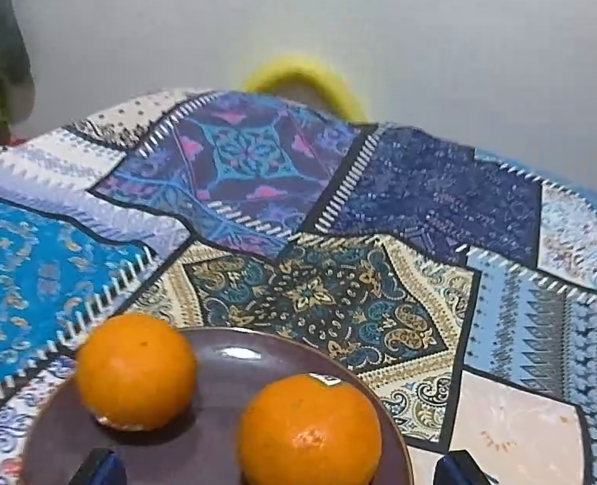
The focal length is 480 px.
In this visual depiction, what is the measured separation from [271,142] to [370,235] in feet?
0.582

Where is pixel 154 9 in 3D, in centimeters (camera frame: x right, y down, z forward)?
(-38.9, -67.9, 119.6)

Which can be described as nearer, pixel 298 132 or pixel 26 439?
pixel 26 439

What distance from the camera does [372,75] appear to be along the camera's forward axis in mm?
1201

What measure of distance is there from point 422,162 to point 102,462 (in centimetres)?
48.1

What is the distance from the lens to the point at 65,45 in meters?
1.281

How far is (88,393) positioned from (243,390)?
88mm

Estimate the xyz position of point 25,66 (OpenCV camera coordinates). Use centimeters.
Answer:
(-85.3, -61.2, 128.3)

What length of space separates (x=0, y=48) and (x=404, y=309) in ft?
4.833

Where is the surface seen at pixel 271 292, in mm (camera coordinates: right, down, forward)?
(-20, 37, 355)

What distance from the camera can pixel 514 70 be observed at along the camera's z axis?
43.27 inches

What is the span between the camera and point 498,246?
0.407m

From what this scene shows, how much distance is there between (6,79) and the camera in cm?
128.2

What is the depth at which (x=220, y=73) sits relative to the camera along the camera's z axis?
1275 mm

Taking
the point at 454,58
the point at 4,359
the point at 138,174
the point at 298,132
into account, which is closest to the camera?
the point at 4,359

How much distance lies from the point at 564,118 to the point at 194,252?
1.149 m

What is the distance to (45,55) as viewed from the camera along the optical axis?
1304 mm

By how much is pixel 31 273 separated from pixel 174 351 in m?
0.171

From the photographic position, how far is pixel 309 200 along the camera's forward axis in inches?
18.18

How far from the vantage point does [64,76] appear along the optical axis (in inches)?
52.66

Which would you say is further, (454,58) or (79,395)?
(454,58)

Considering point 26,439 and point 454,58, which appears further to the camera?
point 454,58

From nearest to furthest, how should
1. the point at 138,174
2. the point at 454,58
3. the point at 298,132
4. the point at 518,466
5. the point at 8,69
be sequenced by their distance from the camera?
the point at 518,466, the point at 138,174, the point at 298,132, the point at 454,58, the point at 8,69
